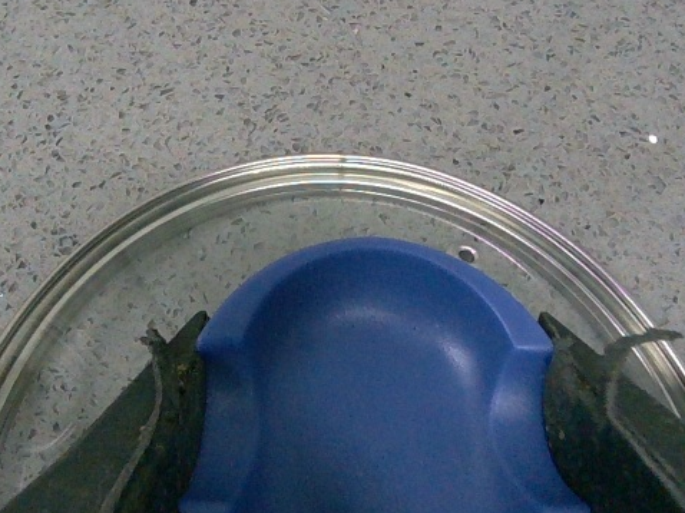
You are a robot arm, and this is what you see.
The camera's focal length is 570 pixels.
camera depth of the lid near column 331, row 202 (mm): 156
distance from camera to the table near column 287, row 7 (mm): 189
the point at column 69, row 460 depth from viewpoint (mm): 64
